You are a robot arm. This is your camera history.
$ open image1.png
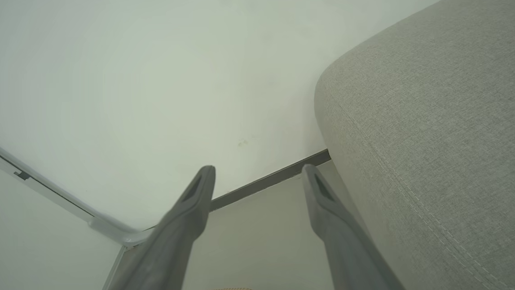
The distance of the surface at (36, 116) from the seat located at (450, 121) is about 35 inches.
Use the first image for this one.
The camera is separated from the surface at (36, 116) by 24 inches.
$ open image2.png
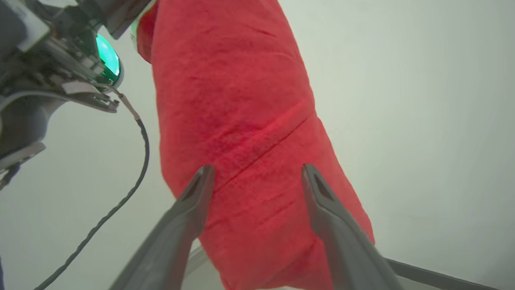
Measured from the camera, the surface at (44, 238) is 21 inches away.
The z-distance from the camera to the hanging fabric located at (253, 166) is 4 inches.
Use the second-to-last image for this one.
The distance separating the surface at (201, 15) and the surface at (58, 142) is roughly 22 inches.
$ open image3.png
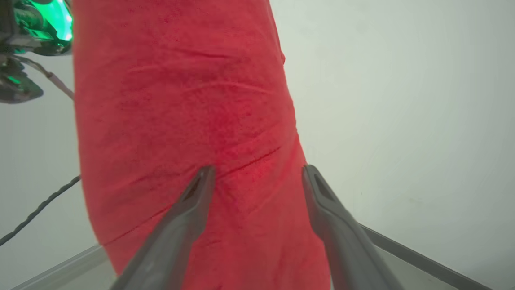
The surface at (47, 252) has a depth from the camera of 34 inches.
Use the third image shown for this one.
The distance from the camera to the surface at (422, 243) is 21 inches.
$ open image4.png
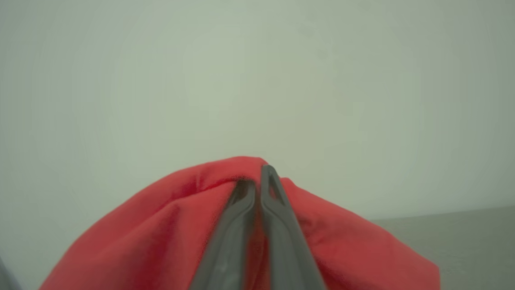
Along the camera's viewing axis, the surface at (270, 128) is 20 inches out.
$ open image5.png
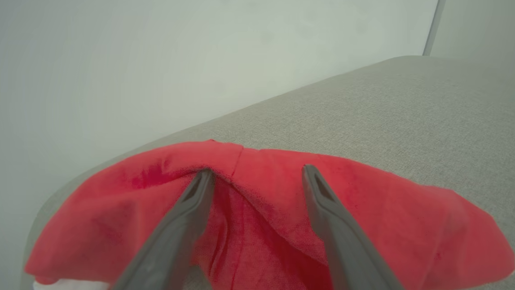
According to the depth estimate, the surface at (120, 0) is 12 inches from the camera.
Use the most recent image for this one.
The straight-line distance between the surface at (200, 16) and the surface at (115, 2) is 5 inches.
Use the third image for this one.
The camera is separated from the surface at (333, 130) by 25 inches.
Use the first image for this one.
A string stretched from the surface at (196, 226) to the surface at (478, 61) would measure 13 inches.
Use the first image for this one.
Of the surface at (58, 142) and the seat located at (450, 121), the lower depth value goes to the seat located at (450, 121).
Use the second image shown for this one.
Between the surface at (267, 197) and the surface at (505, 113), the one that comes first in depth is the surface at (267, 197).
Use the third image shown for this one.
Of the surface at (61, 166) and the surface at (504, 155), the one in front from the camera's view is the surface at (504, 155).
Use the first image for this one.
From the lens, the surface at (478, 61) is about 9 inches away.
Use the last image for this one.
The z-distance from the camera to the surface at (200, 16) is 15 inches.
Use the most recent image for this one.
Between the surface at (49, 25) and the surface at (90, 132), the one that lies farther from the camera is the surface at (90, 132).
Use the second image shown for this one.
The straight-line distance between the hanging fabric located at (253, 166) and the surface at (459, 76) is 20 inches.
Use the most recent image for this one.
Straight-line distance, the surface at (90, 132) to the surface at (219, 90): 9 inches.
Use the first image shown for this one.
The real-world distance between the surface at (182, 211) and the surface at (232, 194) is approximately 29 inches.
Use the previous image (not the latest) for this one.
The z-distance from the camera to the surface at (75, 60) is 20 inches.
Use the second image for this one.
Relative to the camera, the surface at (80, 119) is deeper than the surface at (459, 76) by 6 inches.
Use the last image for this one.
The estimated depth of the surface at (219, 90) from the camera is 17 inches.
